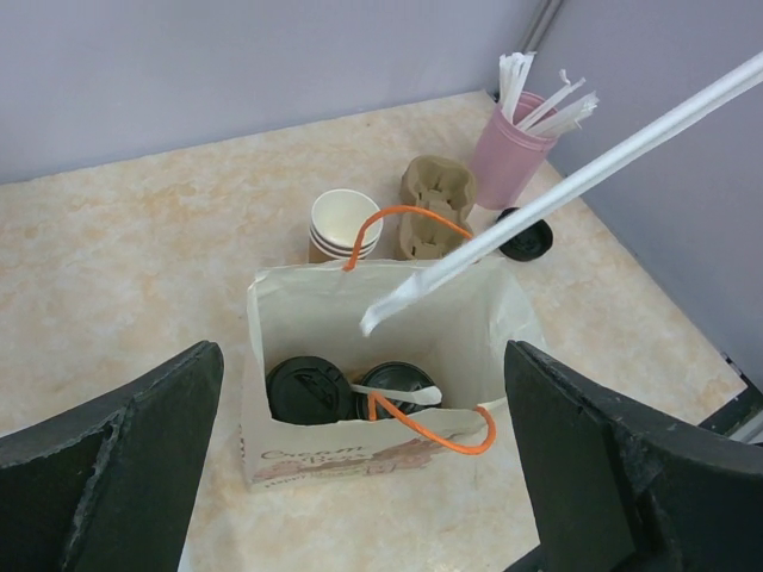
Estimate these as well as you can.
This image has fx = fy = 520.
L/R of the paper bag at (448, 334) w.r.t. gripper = right
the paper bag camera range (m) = 0.509
